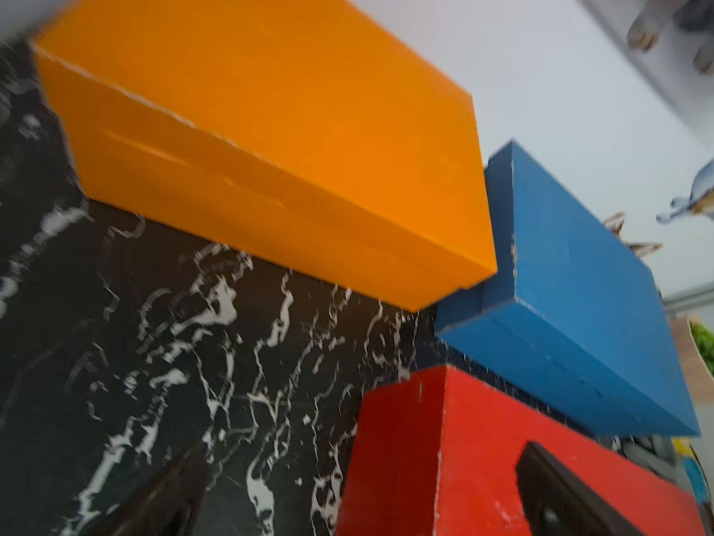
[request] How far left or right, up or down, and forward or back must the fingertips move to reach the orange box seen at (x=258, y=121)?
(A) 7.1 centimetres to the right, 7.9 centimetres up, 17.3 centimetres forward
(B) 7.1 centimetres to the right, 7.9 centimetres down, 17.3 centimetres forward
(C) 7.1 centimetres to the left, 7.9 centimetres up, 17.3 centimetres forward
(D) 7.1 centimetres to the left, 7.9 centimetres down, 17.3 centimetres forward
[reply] (C)
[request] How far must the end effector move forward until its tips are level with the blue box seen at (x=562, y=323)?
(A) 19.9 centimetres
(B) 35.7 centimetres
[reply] (A)
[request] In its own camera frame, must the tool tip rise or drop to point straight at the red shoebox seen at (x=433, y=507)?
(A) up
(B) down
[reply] (B)
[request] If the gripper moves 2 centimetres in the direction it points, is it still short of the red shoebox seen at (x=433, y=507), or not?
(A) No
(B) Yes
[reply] (B)
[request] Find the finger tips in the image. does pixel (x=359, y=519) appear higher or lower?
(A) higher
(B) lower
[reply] (B)
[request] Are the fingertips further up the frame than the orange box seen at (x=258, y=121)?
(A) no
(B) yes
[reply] (A)
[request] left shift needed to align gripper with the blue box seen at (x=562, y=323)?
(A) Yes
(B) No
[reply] (B)
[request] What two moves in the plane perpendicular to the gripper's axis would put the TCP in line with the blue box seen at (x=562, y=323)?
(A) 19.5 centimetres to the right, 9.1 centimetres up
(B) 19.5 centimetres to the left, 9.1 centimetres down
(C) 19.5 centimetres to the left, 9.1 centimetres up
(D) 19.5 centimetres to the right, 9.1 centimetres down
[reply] (D)
